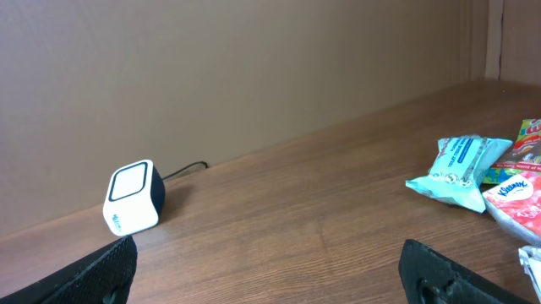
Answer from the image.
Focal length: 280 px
Q1. gripper to the teal wipes packet: go left or go right?
A1. Right, no doubt.

Q2. how far in front of the tool tip is the teal wipes packet, along the approach
A2. That'd be 22.7 cm.

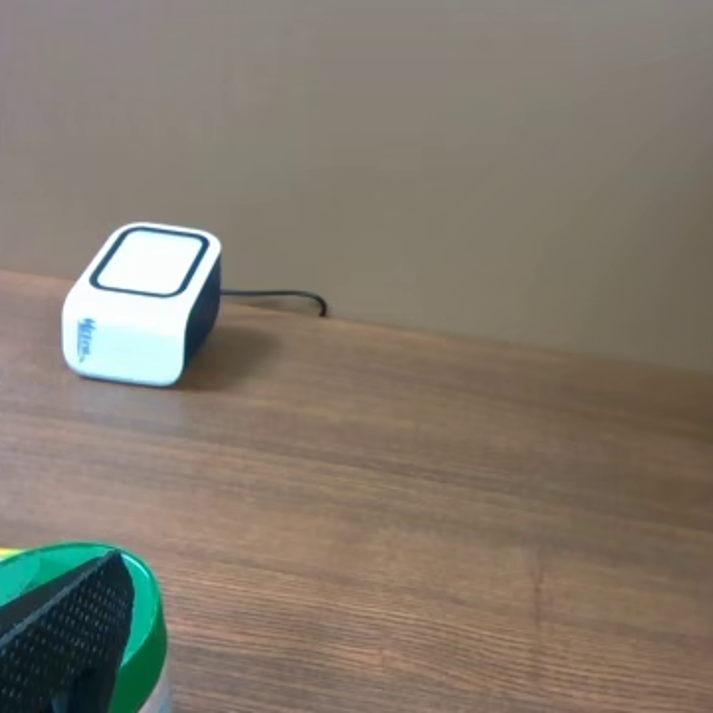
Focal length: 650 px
Q3. gripper to the green lid: go left or go right?
A3. Left, no doubt.

Q4. how far in front of the tool tip is the green lid, along the approach
A4. That'd be 8.9 cm.

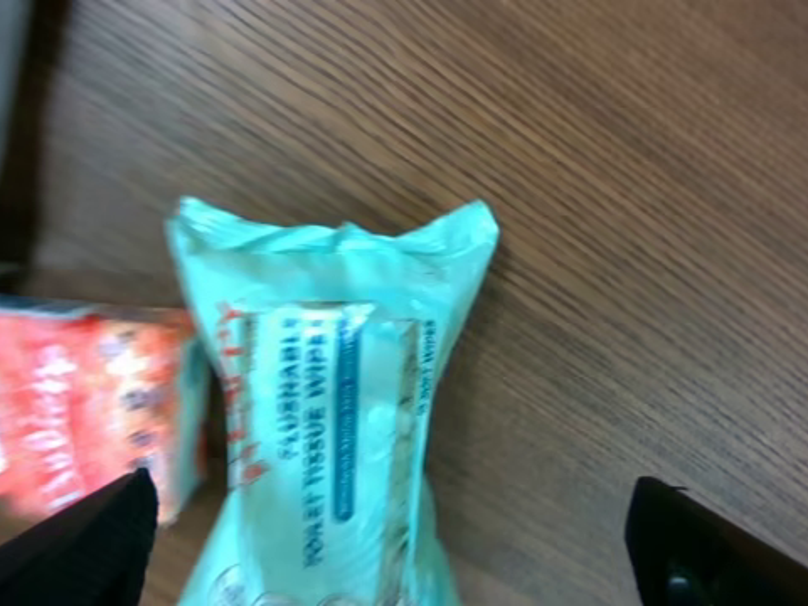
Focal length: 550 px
Q5. gripper to the teal wipes packet: go left or go right?
A5. Left, no doubt.

Q6. how far in front of the tool tip is the teal wipes packet, along the approach
A6. That'd be 4.2 cm.

